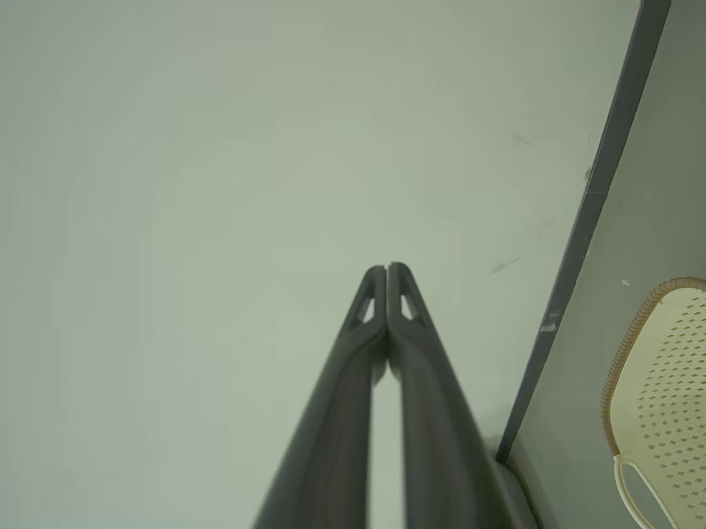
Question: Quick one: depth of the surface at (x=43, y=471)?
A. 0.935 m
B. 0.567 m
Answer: A. 0.935 m

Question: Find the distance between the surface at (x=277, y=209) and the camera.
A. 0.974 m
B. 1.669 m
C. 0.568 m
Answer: C. 0.568 m

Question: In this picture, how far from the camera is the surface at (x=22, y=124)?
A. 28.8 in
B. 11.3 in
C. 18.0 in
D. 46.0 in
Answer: C. 18.0 in

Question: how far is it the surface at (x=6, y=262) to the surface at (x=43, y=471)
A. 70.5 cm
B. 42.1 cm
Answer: A. 70.5 cm

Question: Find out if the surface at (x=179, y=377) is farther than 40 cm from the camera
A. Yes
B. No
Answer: A. Yes

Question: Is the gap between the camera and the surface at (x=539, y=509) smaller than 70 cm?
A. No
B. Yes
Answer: A. No

